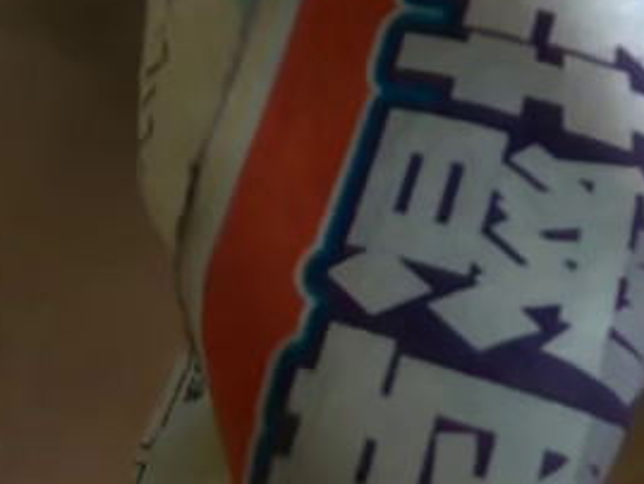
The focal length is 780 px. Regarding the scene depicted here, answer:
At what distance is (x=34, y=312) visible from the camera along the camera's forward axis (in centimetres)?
41.2

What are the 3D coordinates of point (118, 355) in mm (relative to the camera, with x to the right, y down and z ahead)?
(-107, 60, 425)

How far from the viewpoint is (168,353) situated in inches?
17.29

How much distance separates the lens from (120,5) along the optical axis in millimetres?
481

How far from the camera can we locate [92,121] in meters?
0.45

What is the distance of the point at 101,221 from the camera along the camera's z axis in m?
0.44

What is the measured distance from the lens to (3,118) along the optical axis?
430 mm

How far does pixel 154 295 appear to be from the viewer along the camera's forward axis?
444 mm

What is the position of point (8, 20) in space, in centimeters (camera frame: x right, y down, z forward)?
(-17.8, -12.6, 44.4)

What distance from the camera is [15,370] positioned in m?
0.40

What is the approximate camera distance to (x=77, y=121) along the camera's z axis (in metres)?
0.45

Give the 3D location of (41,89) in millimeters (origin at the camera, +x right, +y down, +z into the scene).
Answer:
(-158, -86, 444)
